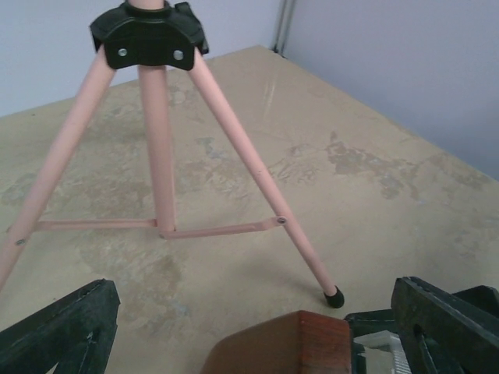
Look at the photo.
Would the joint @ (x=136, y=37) mostly fit inside a crop of the image's left half?
Answer:
yes
Is the joint inside a full-height crop that spans from the image's right edge to the gripper?
Answer:
no
